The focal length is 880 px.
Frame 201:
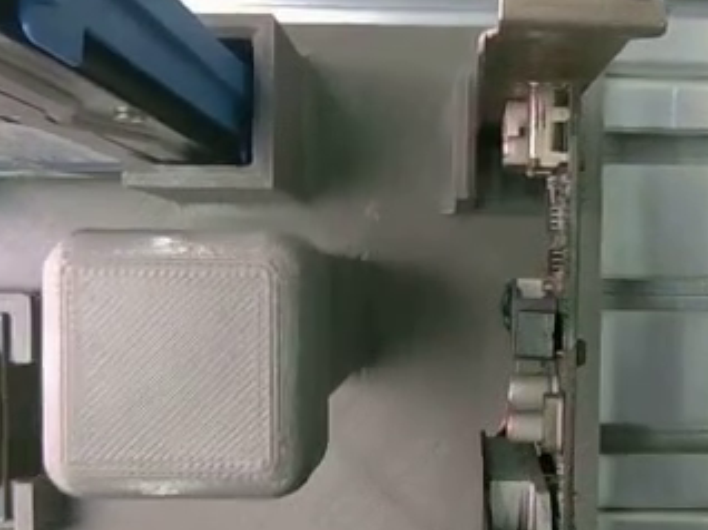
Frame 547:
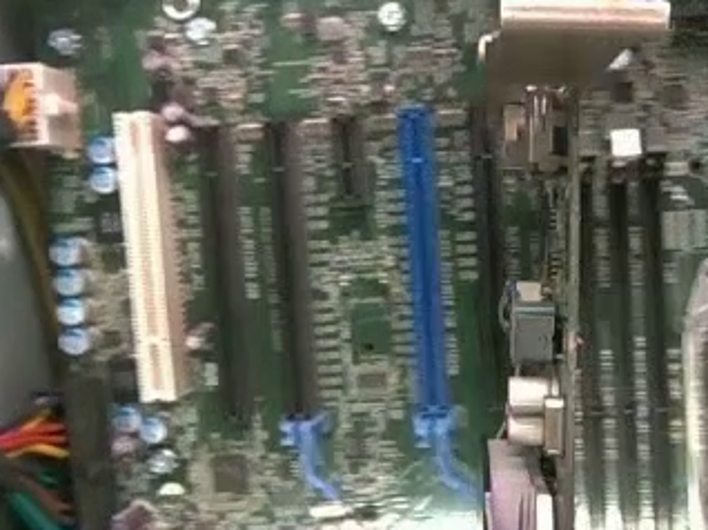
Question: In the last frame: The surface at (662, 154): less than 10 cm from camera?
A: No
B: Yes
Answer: A: No

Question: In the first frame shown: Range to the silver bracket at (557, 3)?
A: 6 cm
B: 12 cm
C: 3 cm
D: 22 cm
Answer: B: 12 cm

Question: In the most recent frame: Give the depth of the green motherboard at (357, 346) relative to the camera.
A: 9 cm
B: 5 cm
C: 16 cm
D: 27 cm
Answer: D: 27 cm

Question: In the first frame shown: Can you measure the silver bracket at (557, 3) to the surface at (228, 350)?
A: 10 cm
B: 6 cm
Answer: B: 6 cm

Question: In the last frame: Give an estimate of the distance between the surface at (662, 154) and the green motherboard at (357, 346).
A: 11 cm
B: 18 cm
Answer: A: 11 cm

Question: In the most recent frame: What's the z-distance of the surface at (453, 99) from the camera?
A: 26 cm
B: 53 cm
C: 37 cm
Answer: A: 26 cm

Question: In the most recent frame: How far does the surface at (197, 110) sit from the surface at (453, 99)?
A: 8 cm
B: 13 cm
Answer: A: 8 cm

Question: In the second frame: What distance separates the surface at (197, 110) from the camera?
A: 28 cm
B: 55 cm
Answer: A: 28 cm

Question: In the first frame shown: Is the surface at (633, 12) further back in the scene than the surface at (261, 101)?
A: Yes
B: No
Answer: B: No

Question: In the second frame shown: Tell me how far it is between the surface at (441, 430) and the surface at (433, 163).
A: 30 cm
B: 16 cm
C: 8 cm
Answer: C: 8 cm

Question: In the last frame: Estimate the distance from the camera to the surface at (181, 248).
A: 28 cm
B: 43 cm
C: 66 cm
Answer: A: 28 cm

